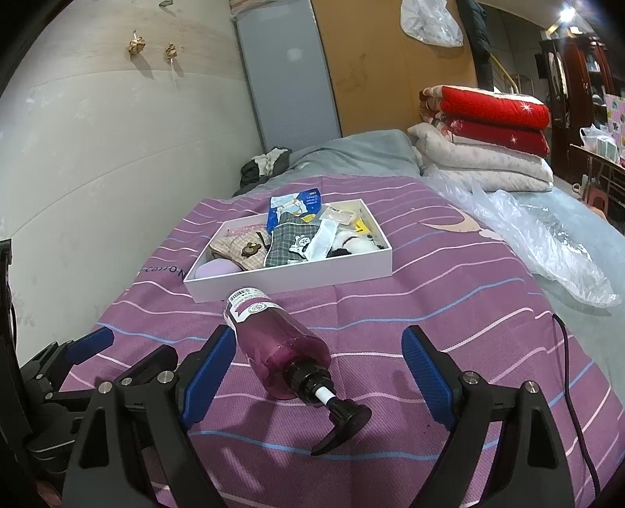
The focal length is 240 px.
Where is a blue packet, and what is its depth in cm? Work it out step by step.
Location: (304, 205)
Edge pixels: (268, 215), (321, 204)
Apparent size = √((321 − 268)² + (215 − 204)²) = 54 px
True size ≈ 9.9 cm
Distance = focal length × true size ÷ apparent size = 240 × 9.9 ÷ 54 = 44.0 cm
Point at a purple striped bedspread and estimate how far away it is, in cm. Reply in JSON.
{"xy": [476, 300], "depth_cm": 18.8}
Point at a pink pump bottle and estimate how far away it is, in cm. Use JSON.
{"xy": [289, 360], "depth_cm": 15.1}
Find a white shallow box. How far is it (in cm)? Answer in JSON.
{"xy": [370, 265], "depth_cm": 27.5}
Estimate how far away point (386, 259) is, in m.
0.271
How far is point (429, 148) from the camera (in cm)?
68.3
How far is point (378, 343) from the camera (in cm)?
19.5
